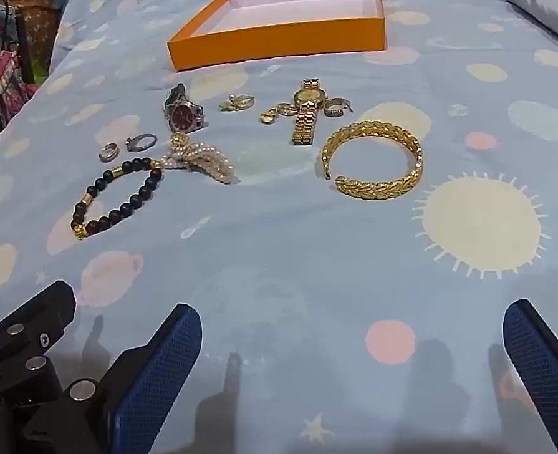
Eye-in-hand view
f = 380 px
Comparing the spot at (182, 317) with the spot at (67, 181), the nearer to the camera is the spot at (182, 317).
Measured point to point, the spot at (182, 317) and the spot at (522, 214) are 0.162m apart.
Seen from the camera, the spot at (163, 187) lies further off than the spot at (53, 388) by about 0.141m.
